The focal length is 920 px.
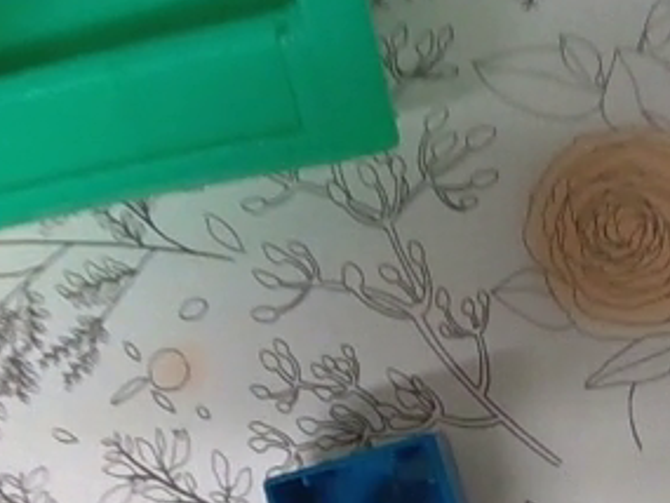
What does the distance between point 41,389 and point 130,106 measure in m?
0.074

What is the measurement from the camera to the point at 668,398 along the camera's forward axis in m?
0.169

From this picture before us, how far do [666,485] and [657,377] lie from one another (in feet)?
0.065

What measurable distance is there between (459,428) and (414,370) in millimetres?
14

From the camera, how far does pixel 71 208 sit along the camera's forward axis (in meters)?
0.171

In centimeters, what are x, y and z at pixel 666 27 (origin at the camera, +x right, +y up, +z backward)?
(6.4, 4.3, -18.0)

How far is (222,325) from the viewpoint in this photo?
19.1cm

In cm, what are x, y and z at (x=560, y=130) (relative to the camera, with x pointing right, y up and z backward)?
(4.4, 2.4, -18.2)

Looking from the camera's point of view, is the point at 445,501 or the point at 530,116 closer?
the point at 445,501

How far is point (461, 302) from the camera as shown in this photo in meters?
0.181

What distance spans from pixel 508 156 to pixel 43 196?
90 millimetres

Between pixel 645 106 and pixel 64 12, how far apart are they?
0.127m

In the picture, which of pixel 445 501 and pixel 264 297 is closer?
pixel 445 501

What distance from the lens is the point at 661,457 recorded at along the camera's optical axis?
16.8 cm

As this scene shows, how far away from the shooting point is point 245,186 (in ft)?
0.640

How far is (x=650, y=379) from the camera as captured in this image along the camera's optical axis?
17.0 centimetres

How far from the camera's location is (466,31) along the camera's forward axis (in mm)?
189

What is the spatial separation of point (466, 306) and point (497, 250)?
13mm

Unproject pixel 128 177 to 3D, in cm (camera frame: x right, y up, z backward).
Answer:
(-3.7, 1.3, -16.6)

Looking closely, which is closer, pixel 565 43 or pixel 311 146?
pixel 311 146

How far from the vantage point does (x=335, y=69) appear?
0.150m
